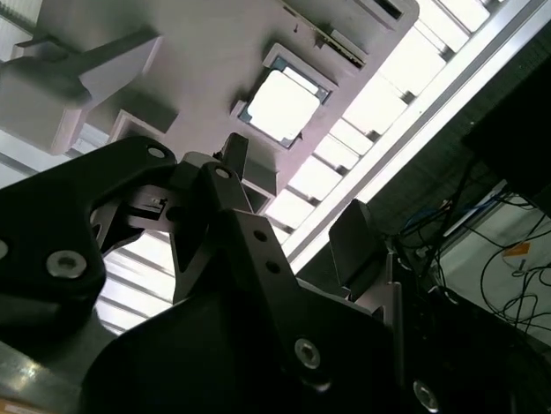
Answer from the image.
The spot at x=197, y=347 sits 65 mm from the camera.
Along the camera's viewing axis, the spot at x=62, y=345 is 61 mm out.
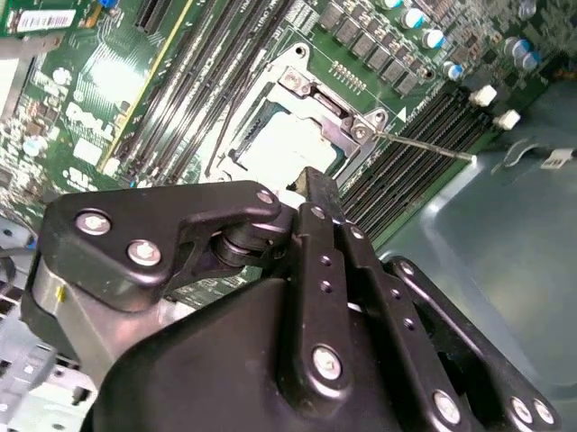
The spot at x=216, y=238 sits 113 mm from the camera.
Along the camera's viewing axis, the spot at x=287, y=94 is 186 mm out.
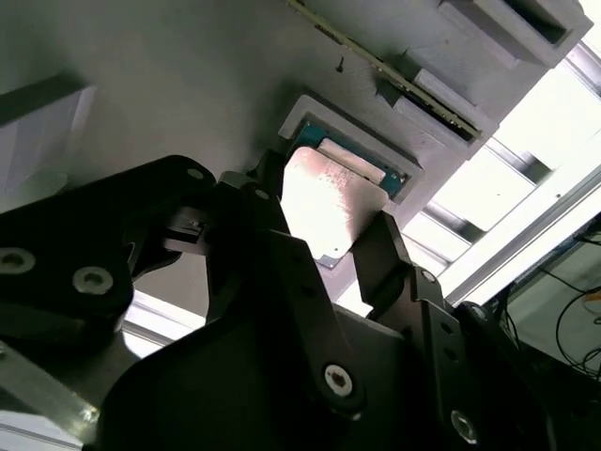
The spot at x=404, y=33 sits 130 mm from the camera.
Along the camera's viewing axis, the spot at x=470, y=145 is 126 mm out.
